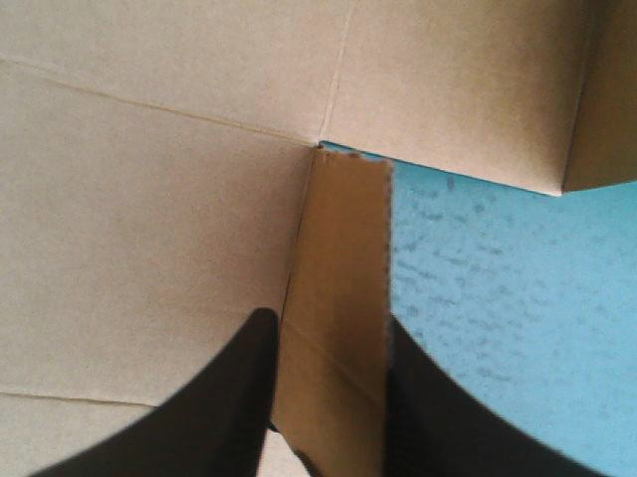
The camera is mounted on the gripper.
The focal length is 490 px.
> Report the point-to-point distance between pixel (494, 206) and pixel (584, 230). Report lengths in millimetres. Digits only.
45
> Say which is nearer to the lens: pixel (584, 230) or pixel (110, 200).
pixel (110, 200)
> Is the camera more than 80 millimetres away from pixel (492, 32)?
Yes.
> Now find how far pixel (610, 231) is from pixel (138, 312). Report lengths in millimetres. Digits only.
195
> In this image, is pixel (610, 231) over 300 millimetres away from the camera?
No.
